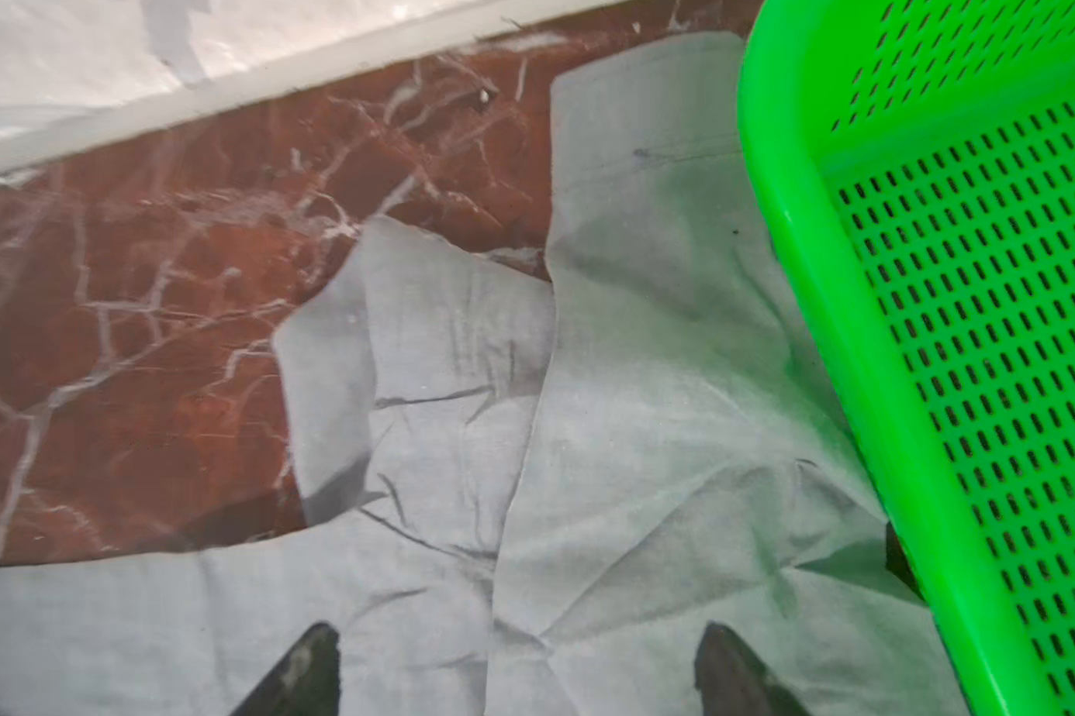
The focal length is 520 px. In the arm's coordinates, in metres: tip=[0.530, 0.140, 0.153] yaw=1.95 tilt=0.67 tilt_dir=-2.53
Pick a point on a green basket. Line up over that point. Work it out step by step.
Green basket: pixel (1010, 85)
Spot straight below the gripper: (559, 541)
Error right in the image ≈ 0.190 m
Error up in the image ≈ 0.172 m
Image right, in the arm's axes = (cos(yaw), sin(yaw)) = (cos(1.95), sin(1.95)) = (-0.370, 0.929)
Image up, in the arm's axes = (-sin(yaw), cos(yaw)) = (-0.929, -0.370)
Move = error right × image right + error up × image up = 0.190 × (-0.370, 0.929) + 0.172 × (-0.929, -0.370) = (-0.230, 0.113) m
New position = tip + move = (0.530, 0.140) + (-0.230, 0.113) = (0.300, 0.253) m
Length of the move = √((-0.230)² + 0.113²) = 0.256 m
Lined up before moving (within 0.02 m)? 0.256 ≥ 0.02, so no
